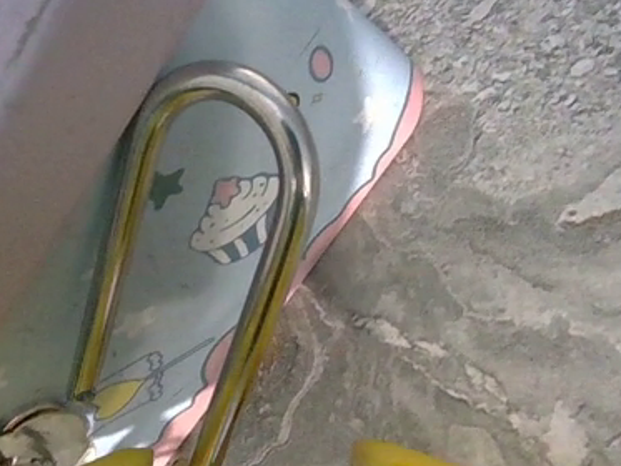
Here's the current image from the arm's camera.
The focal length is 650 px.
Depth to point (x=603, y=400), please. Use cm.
9.7

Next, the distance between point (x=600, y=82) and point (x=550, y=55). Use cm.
0.9

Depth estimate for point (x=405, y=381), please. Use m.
0.112

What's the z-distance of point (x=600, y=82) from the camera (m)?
0.104

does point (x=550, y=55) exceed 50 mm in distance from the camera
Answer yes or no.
Yes

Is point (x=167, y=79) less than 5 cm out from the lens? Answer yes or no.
No

